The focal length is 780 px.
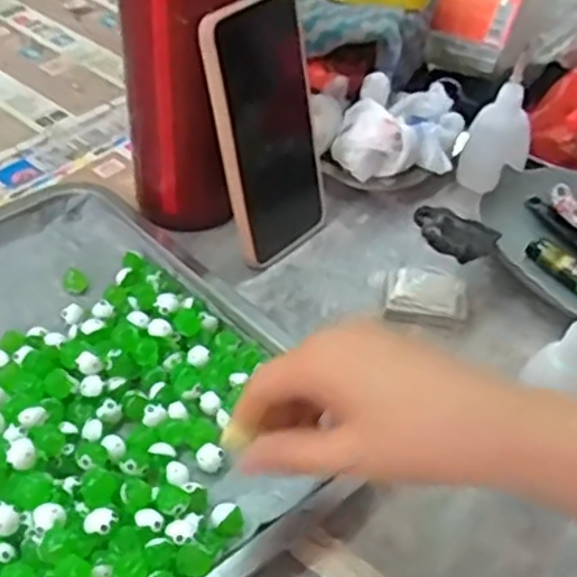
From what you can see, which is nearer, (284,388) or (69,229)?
(284,388)

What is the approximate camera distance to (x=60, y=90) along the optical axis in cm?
68.0

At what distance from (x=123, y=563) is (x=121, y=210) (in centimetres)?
26.6

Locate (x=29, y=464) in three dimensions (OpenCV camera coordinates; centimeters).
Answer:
(-12.3, 8.4, 35.8)

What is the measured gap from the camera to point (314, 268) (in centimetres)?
52.6

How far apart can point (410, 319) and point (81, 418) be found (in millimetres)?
209

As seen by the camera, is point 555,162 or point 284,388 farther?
point 555,162

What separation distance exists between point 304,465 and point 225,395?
4.84 inches

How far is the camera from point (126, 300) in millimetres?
472

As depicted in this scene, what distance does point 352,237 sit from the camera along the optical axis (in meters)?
0.55

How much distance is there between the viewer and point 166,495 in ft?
1.20

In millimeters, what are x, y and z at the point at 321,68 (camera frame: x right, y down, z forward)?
(23, -160, 587)

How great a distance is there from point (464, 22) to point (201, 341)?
1.259 ft

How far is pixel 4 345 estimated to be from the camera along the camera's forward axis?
1.442ft

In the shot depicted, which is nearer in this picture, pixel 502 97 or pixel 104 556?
pixel 104 556

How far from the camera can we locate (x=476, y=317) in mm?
505

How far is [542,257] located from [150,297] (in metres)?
0.26

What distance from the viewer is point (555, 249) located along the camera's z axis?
1.742 feet

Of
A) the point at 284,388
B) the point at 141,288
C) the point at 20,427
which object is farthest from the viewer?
the point at 141,288

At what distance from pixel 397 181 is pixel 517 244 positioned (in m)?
0.09

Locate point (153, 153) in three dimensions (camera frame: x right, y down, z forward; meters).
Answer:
(-0.091, -0.090, 0.524)

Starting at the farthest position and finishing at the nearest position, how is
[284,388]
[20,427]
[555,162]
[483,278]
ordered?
[555,162] → [483,278] → [20,427] → [284,388]

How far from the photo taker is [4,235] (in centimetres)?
51.6
